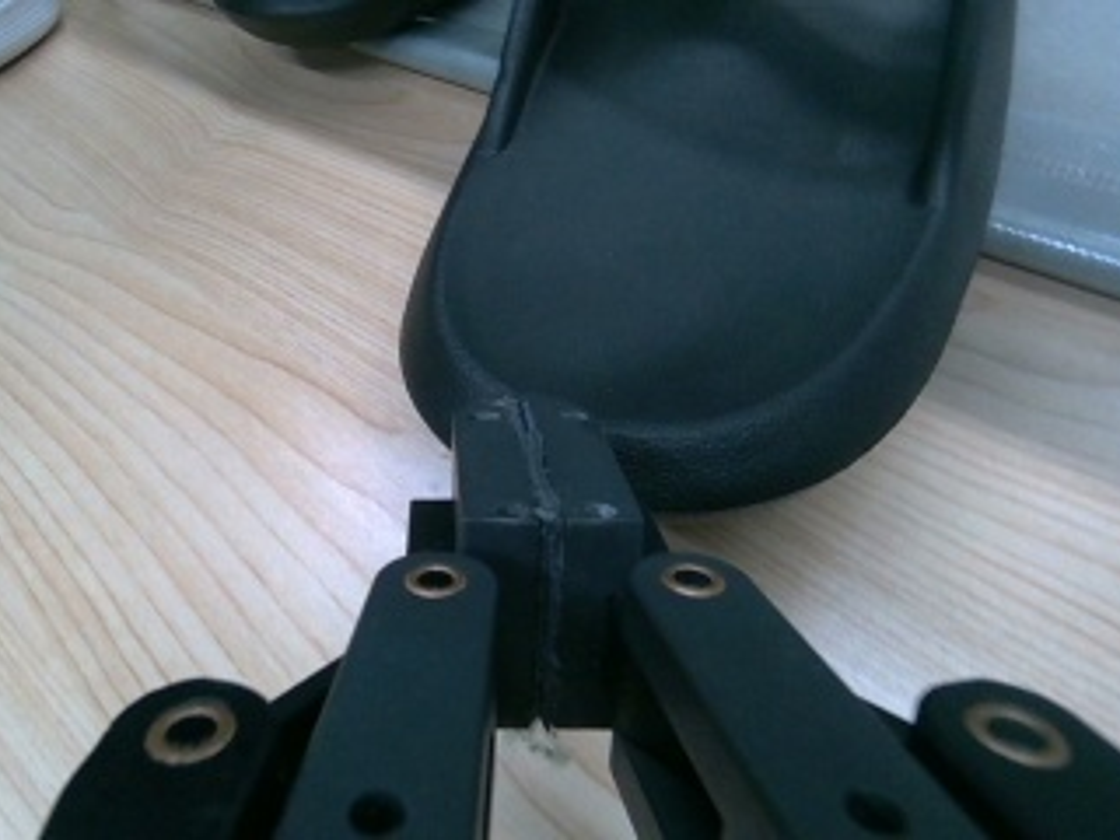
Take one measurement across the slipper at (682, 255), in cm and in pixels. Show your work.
Actual size ≈ 8.0 cm
Endpoints: (428, 255), (974, 255)
Size in the image = 974 − 428 = 546 px
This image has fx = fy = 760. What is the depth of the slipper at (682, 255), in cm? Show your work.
Depth = focal length × actual size / size in the image = 760 × 8.0 / 546 = 11.1 cm
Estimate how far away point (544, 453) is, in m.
0.087
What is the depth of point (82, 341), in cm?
21.5
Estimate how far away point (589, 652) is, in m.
0.079
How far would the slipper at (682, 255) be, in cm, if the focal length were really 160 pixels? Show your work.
Depth = focal length × actual size / size in the image = 160 × 8.0 / 546 = 2.3 cm
